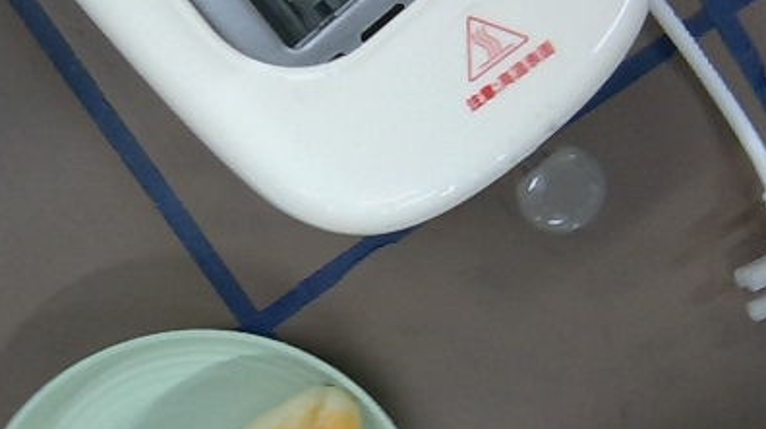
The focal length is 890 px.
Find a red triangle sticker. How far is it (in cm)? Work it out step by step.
Pixel: (492, 41)
Endpoints: (469, 48), (519, 48)
Apparent size = 519 - 469 = 50 px
True size ≈ 1.3 cm
Distance from the camera = focal length × true size / apparent size = 890 × 1.3 / 50 = 23.1 cm
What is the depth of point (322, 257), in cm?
39.0
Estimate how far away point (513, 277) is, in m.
0.39
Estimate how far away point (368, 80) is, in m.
0.23
